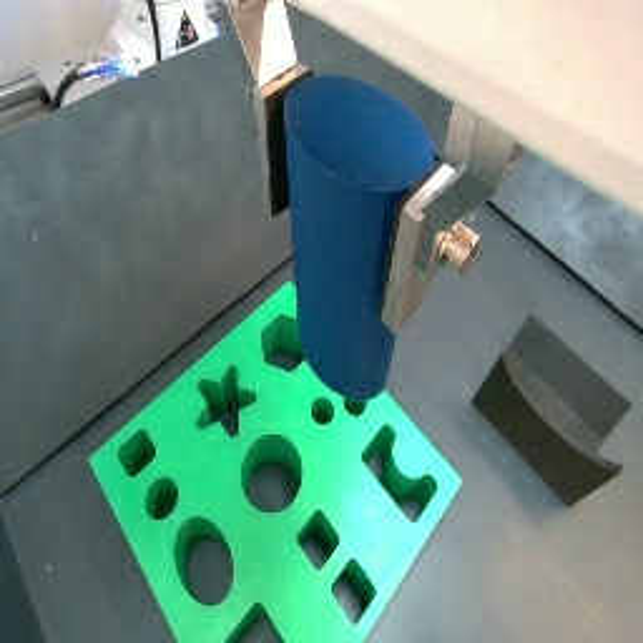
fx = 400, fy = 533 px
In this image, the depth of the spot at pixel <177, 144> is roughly 42 cm.
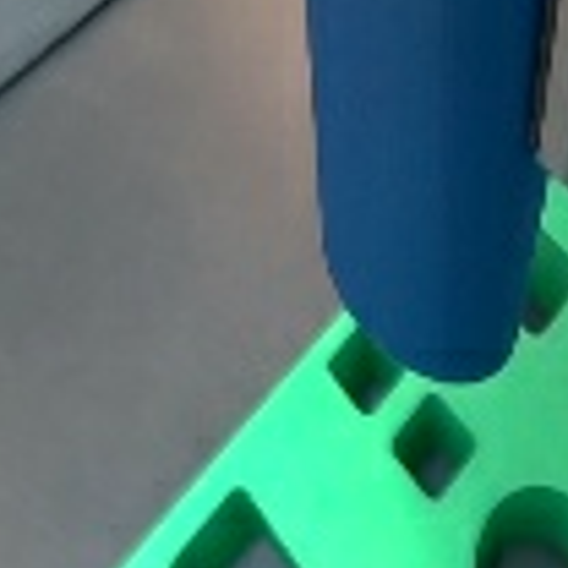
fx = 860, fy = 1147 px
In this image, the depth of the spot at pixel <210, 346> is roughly 45 cm.
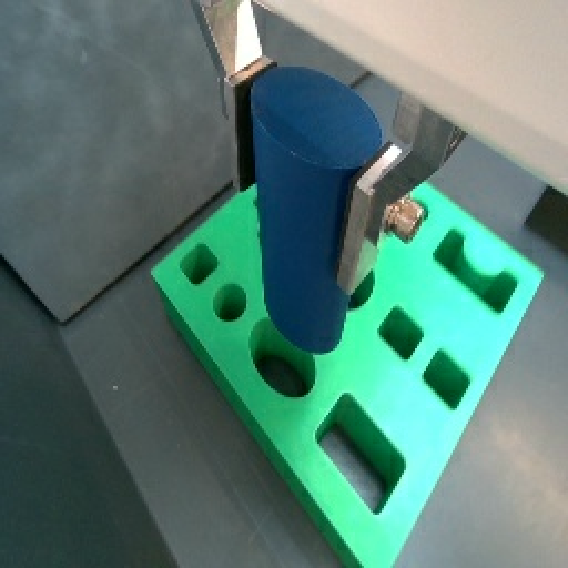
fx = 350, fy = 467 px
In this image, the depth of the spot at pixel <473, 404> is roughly 24 cm.
